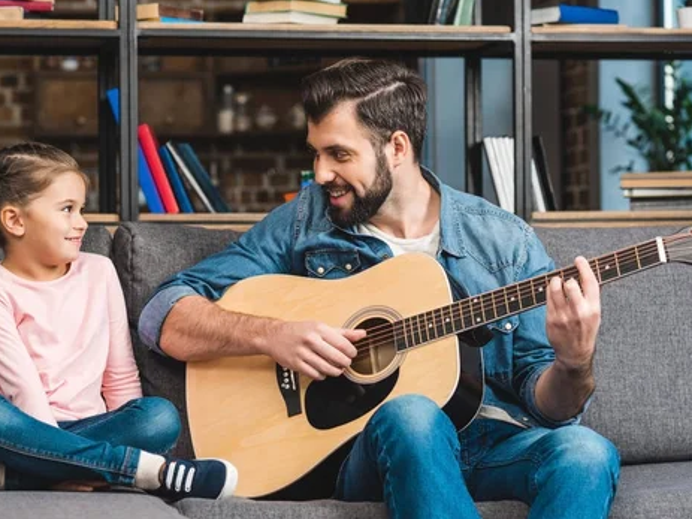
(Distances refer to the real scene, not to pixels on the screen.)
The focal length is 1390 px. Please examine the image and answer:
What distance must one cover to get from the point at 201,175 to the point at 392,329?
109cm

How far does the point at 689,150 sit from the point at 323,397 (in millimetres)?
3290

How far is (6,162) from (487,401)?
960 mm

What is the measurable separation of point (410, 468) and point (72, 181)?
878mm

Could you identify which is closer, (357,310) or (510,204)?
(357,310)

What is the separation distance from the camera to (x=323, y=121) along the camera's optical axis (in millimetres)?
2570

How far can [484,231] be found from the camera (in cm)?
256

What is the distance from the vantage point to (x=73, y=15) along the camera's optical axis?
6324 mm

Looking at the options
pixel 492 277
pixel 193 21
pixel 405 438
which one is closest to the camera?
pixel 405 438

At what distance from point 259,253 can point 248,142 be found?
3.99 metres

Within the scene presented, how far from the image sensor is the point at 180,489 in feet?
7.26

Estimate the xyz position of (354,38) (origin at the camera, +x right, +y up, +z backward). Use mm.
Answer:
(21, 507, -3189)

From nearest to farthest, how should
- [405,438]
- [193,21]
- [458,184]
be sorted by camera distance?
[405,438], [193,21], [458,184]

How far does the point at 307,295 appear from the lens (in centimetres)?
247

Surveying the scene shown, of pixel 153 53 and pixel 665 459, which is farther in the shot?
pixel 153 53

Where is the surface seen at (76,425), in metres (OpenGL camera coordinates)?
(-0.47, -0.29, -2.41)

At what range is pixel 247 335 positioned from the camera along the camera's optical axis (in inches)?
94.5

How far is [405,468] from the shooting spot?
6.69 ft

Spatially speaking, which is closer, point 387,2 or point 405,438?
point 405,438

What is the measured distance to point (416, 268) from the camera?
2402 mm

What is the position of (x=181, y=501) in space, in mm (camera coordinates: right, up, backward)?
(-256, -377, -2157)

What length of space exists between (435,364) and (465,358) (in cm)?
5

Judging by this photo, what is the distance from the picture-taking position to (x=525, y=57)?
128 inches
